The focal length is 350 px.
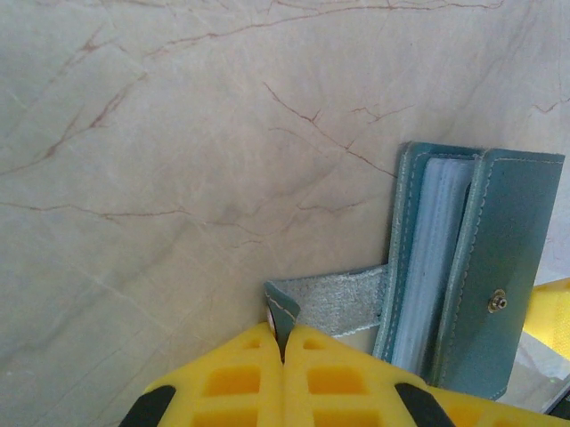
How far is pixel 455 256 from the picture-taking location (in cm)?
10.9

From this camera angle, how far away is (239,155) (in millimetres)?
78

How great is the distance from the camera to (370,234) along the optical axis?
110 millimetres

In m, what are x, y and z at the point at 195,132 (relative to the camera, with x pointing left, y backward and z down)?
(0.017, -0.071, -0.017)

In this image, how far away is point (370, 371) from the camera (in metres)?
0.068

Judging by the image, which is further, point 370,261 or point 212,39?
point 370,261

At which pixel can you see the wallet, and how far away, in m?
(499,267), 0.121 m

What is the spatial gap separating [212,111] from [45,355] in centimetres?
5.6

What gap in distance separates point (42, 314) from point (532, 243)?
0.157m

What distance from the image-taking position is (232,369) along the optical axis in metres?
0.071

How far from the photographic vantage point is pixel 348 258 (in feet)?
0.349

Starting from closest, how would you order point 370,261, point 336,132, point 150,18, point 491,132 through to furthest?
1. point 150,18
2. point 336,132
3. point 370,261
4. point 491,132

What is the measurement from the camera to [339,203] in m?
0.099

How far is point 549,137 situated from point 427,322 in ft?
0.428

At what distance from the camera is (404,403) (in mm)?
57

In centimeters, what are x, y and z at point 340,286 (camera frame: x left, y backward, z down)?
(-1.8, -10.5, 2.2)

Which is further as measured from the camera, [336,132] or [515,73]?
[515,73]
